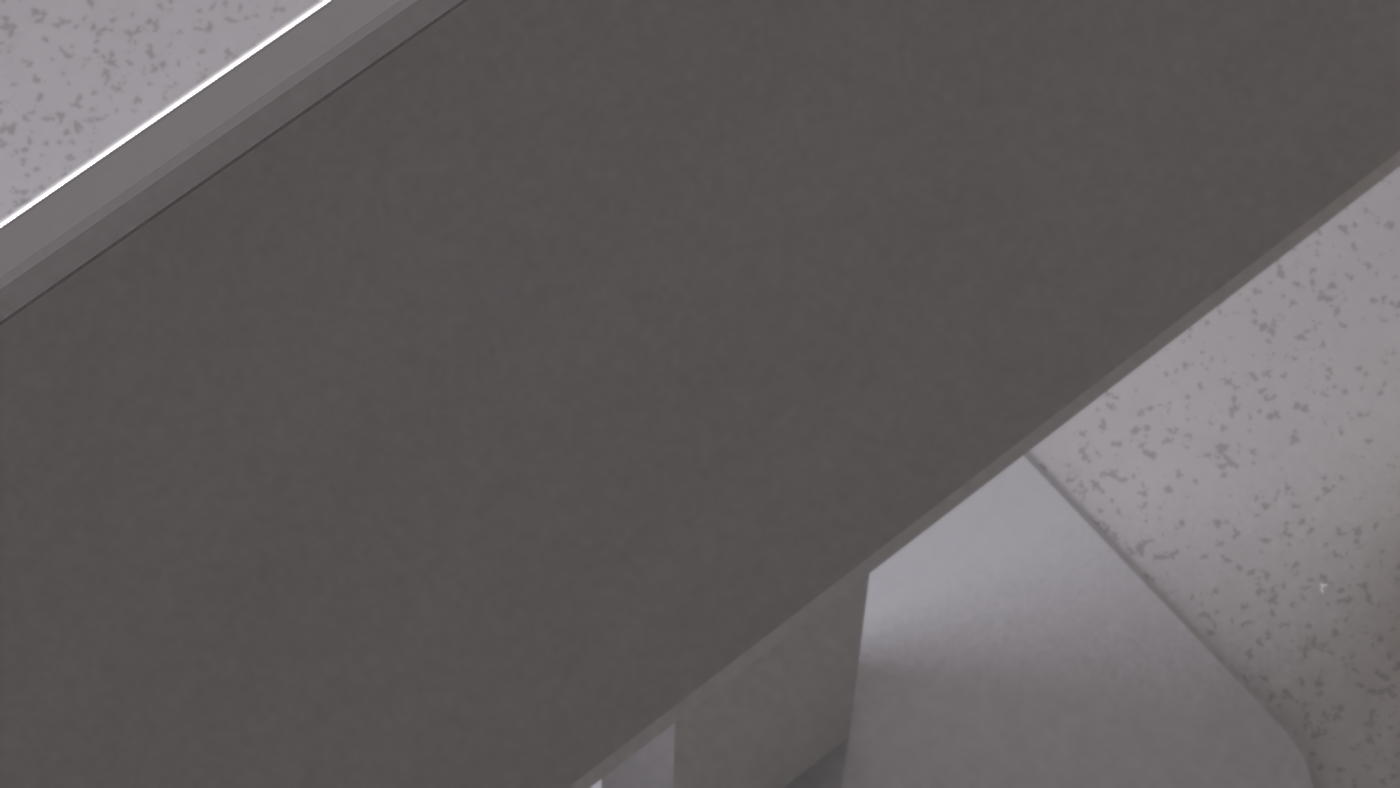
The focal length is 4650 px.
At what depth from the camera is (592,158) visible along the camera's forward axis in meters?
0.718

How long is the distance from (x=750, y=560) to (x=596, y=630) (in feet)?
0.149

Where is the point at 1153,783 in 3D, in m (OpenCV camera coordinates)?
(0.107, 0.092, 1.092)

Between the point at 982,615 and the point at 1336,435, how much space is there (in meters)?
0.105

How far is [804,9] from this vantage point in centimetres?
73.2

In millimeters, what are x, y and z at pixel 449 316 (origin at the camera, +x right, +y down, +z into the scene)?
(-39, -12, 725)

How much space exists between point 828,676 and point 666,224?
30.6 centimetres

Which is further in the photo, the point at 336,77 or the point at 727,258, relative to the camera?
the point at 727,258

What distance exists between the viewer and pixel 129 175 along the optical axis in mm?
625

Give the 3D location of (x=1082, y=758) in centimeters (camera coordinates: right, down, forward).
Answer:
(9.0, 8.6, 109.5)

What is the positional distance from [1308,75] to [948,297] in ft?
0.330

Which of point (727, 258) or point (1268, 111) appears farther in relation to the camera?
point (1268, 111)

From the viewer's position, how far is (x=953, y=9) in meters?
0.774

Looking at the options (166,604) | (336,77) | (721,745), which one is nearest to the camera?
(336,77)

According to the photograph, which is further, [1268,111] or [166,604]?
[1268,111]

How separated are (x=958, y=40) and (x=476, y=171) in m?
0.124

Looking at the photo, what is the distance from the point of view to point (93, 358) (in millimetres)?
651

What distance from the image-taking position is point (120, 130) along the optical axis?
3.860 feet

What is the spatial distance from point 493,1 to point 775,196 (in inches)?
5.36

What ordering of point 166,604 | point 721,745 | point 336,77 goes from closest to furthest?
point 336,77, point 166,604, point 721,745

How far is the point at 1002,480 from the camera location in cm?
112.7

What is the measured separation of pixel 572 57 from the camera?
0.686 m

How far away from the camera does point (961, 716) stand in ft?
3.606
